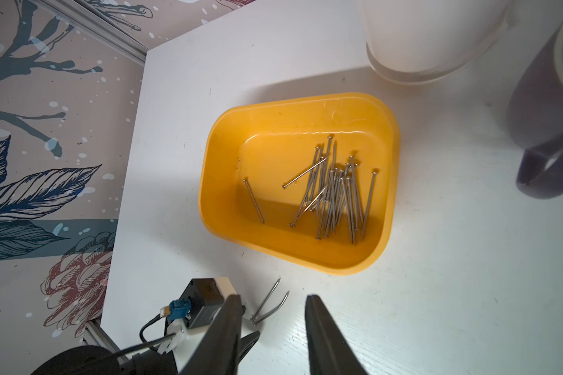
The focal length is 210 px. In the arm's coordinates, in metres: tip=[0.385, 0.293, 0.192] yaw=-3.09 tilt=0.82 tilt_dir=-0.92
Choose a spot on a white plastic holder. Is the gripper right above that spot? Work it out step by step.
White plastic holder: pixel (426, 32)
Going straight down, the gripper lands at: (338, 267)
Gap right in the image ≈ 0.081 m
Gap up in the image ≈ 0.165 m
Image right, in the arm's axes = (cos(yaw), sin(yaw)) = (cos(-3.09), sin(-3.09)) = (-0.999, -0.052)
Image up, in the arm's axes = (-sin(yaw), cos(yaw)) = (0.052, -0.999)
Move = gap right × image right + gap up × image up = 0.081 × (-0.999, -0.052) + 0.165 × (0.052, -0.999) = (-0.072, -0.169) m
Target = tip + move = (0.385, 0.293) + (-0.072, -0.169) = (0.313, 0.124) m
Distance to move = √((-0.072)² + (-0.169)²) = 0.184 m
Lined up (within 0.02 m)? 0.184 ≥ 0.02, so no
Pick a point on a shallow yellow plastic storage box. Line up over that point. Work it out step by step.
Shallow yellow plastic storage box: pixel (295, 101)
Going straight down, the gripper lands at: (338, 267)
Gap right in the image ≈ -0.036 m
Gap up in the image ≈ 0.162 m
Image right, in the arm's axes = (cos(yaw), sin(yaw)) = (cos(-3.09), sin(-3.09)) = (-0.999, -0.052)
Image up, in the arm's axes = (-sin(yaw), cos(yaw)) = (0.052, -0.999)
Move = gap right × image right + gap up × image up = -0.036 × (-0.999, -0.052) + 0.162 × (0.052, -0.999) = (0.044, -0.160) m
Target = tip + move = (0.385, 0.293) + (0.044, -0.160) = (0.429, 0.133) m
Distance to move = √(0.044² + (-0.160)²) = 0.166 m
Lined up already (within 0.02 m)? 0.166 ≥ 0.02, so no
